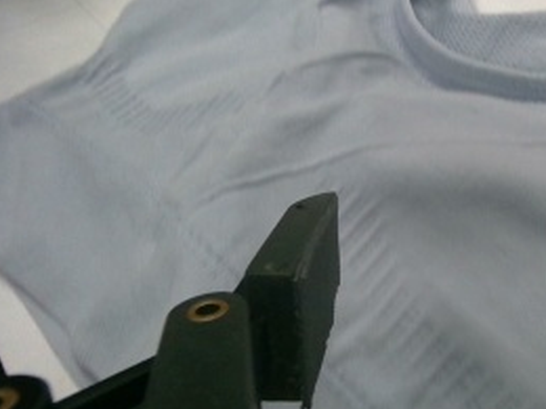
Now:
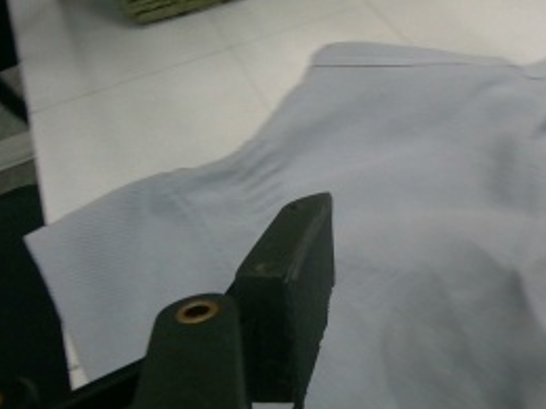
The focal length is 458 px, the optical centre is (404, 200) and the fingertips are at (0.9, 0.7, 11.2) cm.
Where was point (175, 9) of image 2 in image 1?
out of view
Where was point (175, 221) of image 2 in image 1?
[34, 127]
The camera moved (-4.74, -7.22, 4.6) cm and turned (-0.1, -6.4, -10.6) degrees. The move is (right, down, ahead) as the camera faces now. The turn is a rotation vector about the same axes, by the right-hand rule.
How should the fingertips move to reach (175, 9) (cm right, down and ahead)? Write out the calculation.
In image 1: out of view, so can't triangulate
Depth ~ 28.0 cm
Right of the camera ~ -14.1 cm
Down from the camera ~ -11.8 cm
From the fingertips = (right, down, depth) - fingertips = (-14.1, -11.8, 28.0) - (0.9, 0.7, 11.2) = (-15.0, -12.5, 16.8) cm
Between the fingers? no
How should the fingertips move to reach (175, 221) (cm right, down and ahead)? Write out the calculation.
In image 1: (34, 127)
Lens distortion: small
Without the rotation = (34, 127) rotated by (0.1, 6.4, 10.6) degrees = (129, 74)
Shift in y = 74 - 221 = -147 px
Pixels from centre = 74 - 200 = -126 px
Depth = (focal length * move down - pixels from centre * move ahead) / shift = (458 * (-7.22) - (-126) * 4.6) / (-147) = (-3306.76 - (-579.6)) / (-147) = -2727.16 / (-147) = 18.6 cm
Right of the camera = (x - centre x) * depth / focal length = (175 - 404) * 18.6 / 458 = -9.3 cm
Down from the camera = (y - centre y) * depth / focal length = (221 - 200) * 18.6 / 458 = 0.9 cm
From the fingertips = (right, down, depth) - fingertips = (-9.3, 0.9, 18.6) - (0.9, 0.7, 11.2) = (-10.2, 0.2, 7.4) cm
Between the fingers? no
